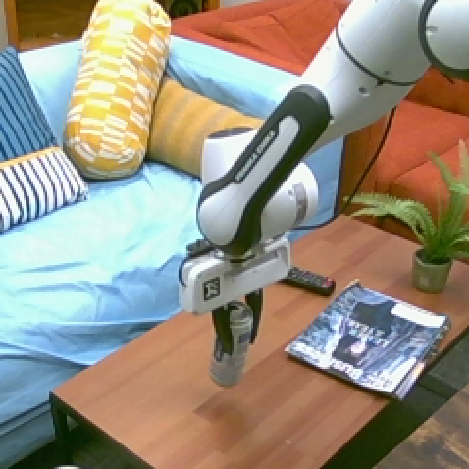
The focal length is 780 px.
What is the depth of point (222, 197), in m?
0.97
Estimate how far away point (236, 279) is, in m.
1.17
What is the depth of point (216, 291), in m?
1.15
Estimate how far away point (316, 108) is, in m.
0.86
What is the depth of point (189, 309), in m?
1.14
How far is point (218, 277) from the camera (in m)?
1.15
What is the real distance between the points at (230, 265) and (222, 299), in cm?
5.2
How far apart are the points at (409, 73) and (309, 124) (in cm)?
11.7
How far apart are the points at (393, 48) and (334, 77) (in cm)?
7.4
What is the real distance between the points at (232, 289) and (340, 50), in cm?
42.4
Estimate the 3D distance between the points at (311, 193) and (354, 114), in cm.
18.5
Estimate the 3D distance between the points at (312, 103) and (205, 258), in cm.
33.5
